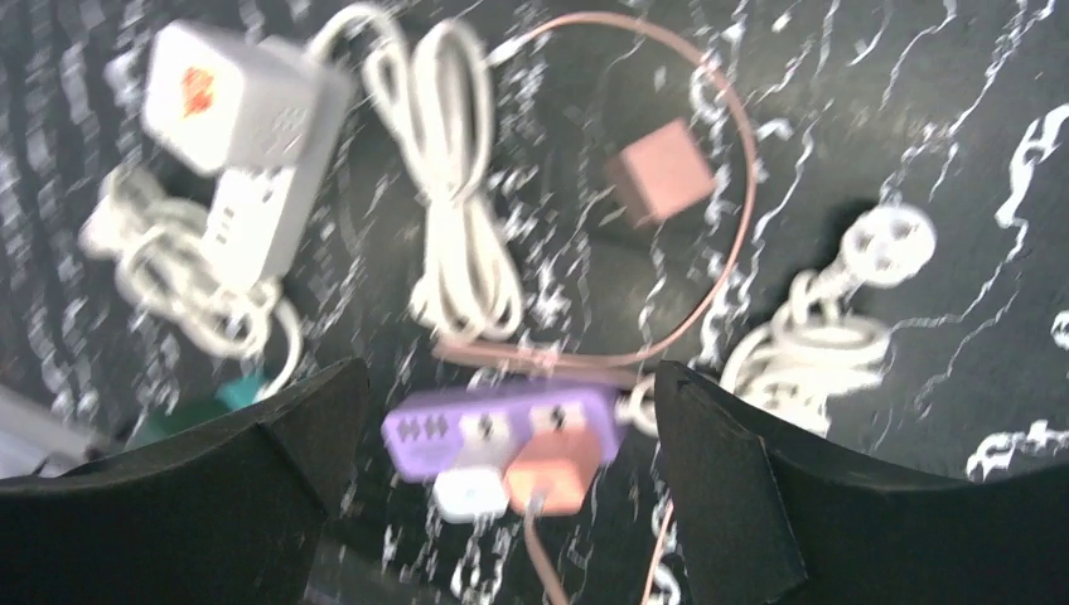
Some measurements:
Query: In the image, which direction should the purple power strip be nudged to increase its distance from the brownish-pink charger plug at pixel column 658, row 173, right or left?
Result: Left.
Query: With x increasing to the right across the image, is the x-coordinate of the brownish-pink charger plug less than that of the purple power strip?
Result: No.
